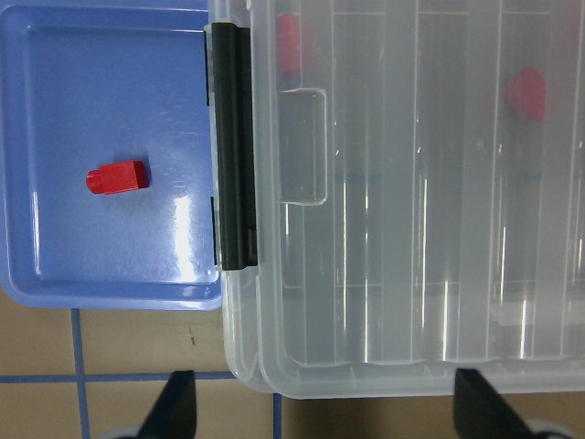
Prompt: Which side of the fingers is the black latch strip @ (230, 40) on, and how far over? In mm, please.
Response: left 57

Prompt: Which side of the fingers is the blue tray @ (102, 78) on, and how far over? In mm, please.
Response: left 223

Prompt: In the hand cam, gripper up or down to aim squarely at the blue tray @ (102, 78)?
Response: up

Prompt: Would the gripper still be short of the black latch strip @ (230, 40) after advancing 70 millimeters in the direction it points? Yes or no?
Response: Yes

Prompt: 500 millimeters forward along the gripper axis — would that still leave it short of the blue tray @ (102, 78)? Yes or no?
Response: No

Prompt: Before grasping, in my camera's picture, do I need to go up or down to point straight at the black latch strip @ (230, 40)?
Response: up

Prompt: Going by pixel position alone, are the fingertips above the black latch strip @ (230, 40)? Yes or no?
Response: No

